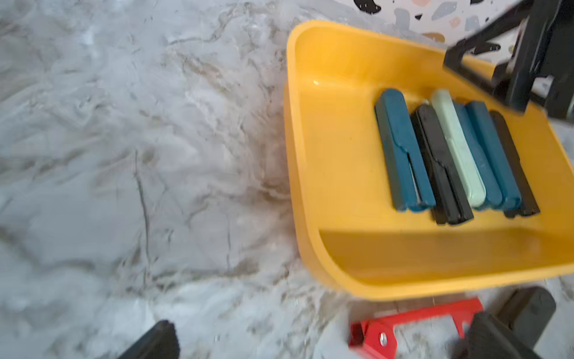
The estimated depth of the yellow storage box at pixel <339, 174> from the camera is 30 centimetres.
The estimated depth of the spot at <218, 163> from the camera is 28 centimetres.
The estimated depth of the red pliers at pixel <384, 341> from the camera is 23 centimetres.
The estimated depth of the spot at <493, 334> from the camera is 8 centimetres.
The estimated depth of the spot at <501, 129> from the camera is 37 centimetres.
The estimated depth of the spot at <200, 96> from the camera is 30 centimetres.
